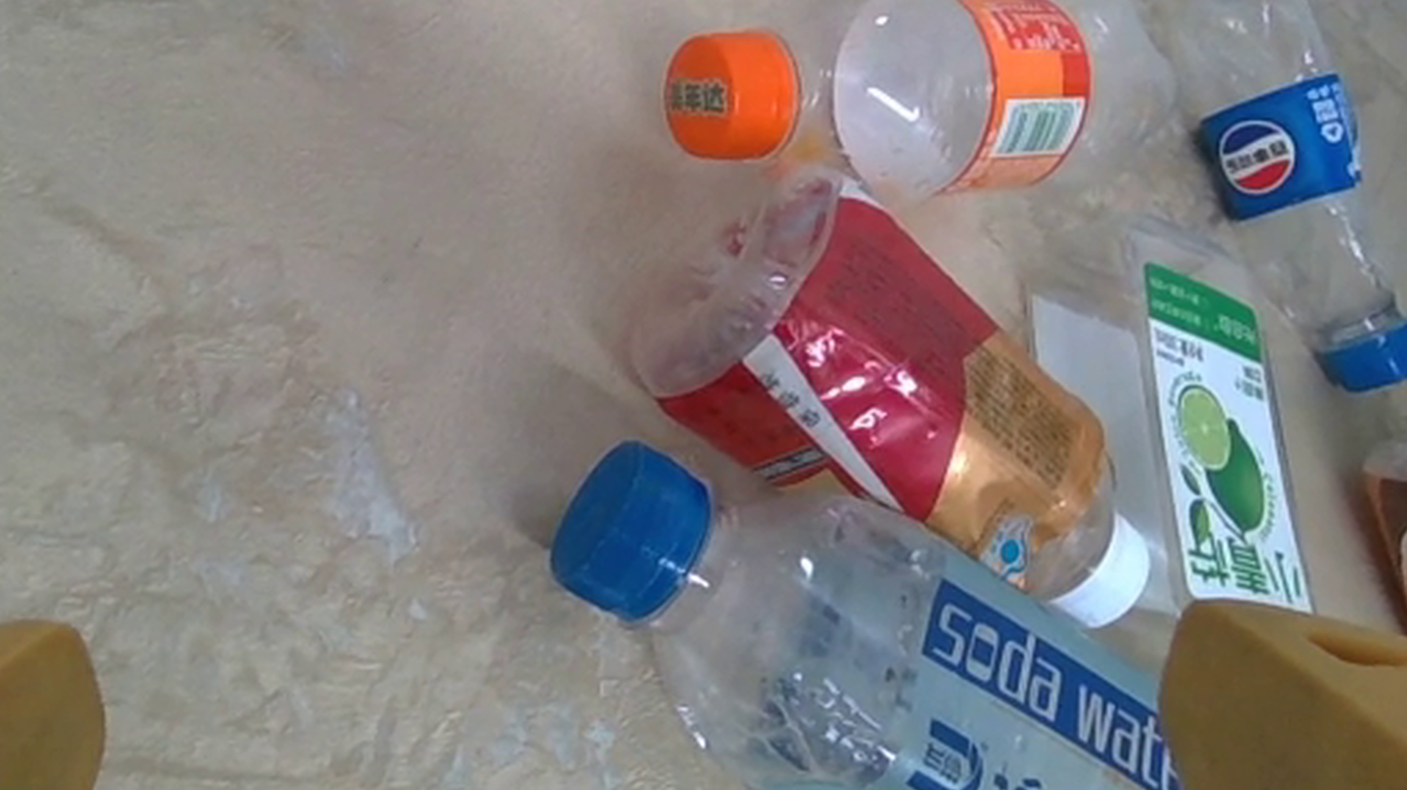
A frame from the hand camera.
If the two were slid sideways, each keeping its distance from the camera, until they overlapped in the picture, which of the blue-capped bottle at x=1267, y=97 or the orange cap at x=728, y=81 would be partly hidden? The blue-capped bottle
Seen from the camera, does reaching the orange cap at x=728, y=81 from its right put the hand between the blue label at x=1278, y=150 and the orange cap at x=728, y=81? Yes
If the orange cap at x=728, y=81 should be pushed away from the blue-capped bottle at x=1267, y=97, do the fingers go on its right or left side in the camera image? Right
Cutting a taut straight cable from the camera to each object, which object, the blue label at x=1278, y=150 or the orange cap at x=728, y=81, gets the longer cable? The blue label
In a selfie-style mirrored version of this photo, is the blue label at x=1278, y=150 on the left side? Yes
